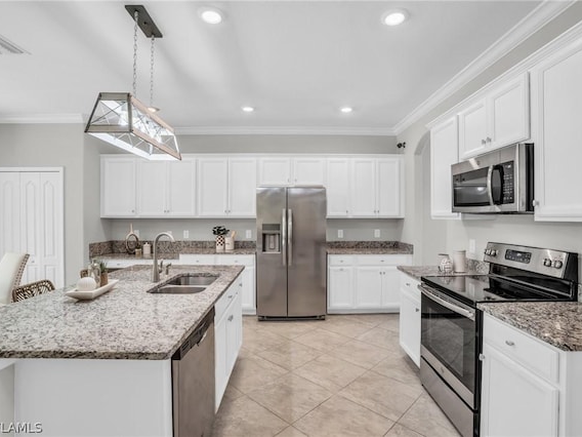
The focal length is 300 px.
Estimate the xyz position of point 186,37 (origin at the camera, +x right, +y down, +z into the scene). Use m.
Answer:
(-0.81, -1.41, 2.37)

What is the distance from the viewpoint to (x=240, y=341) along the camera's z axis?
288 centimetres

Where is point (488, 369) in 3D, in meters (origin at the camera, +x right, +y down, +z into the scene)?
(1.11, 0.85, 1.68)

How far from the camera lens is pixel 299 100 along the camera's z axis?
143 inches

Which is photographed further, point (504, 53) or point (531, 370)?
point (504, 53)

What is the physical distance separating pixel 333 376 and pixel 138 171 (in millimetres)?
3936

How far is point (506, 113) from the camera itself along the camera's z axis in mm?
2011

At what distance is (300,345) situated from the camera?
11.1ft

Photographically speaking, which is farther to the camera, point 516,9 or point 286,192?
point 286,192

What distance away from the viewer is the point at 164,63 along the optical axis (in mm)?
2778

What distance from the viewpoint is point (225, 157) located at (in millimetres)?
4576

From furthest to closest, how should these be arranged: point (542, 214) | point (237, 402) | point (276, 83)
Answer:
point (276, 83), point (237, 402), point (542, 214)

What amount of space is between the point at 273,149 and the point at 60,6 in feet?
10.2

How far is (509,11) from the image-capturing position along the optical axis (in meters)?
2.02

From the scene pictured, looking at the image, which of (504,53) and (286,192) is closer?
(504,53)

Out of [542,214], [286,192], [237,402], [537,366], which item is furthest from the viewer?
[286,192]

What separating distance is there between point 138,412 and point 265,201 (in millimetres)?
3132

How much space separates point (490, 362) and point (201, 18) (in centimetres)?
285

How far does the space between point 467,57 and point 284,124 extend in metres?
2.61

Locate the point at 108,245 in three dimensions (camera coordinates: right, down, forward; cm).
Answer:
(-291, 43, 487)

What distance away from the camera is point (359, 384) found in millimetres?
2565

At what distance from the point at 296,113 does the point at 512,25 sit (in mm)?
2491

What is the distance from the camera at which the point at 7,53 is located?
268 centimetres
